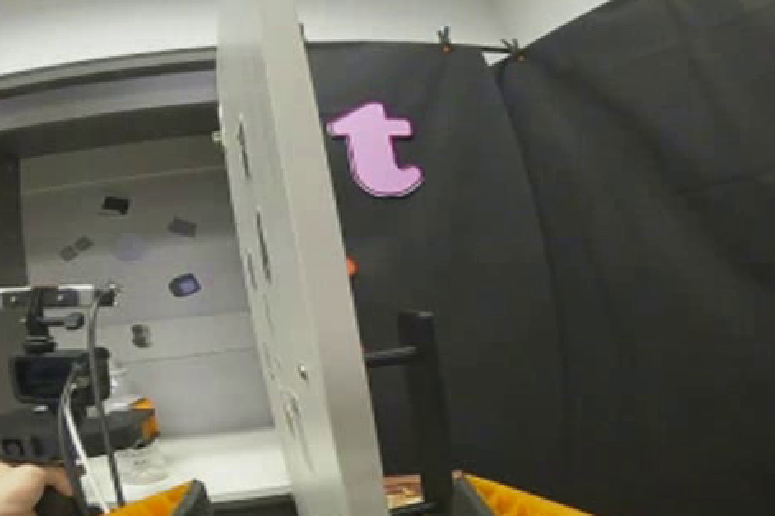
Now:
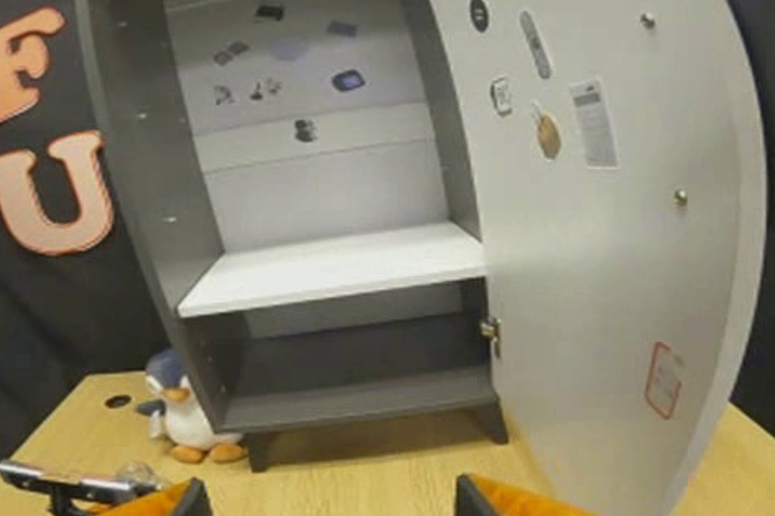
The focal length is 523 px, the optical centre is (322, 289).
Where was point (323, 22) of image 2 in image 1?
[165, 218]
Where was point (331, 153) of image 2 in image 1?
[165, 359]
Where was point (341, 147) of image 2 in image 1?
[174, 353]
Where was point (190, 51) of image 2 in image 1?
[38, 243]
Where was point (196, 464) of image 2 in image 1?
out of view
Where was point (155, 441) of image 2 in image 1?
out of view
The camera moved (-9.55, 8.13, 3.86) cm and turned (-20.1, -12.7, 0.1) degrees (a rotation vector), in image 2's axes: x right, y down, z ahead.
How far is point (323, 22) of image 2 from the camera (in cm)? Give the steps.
Match in image 1: (165, 218)
Lens distortion: too large to triangulate
Depth by eye ≈ 84.3 cm
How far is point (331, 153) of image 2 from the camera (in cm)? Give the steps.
Match in image 1: (165, 359)
Lens distortion: too large to triangulate
Depth by eye ≈ 91.5 cm
